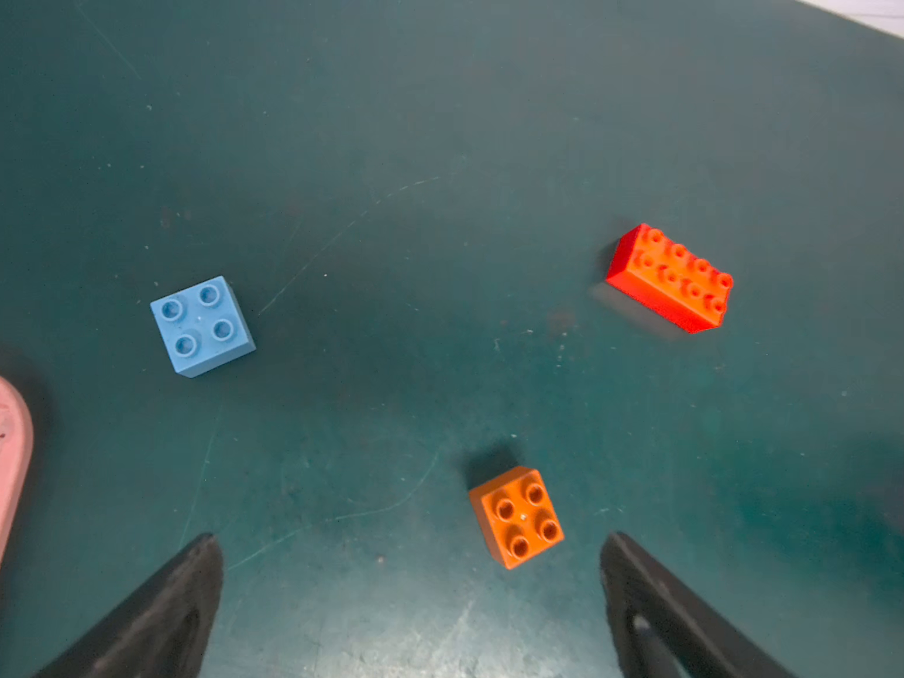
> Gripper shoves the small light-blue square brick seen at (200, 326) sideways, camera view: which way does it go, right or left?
Left.
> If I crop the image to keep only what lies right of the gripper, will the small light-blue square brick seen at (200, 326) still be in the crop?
No.
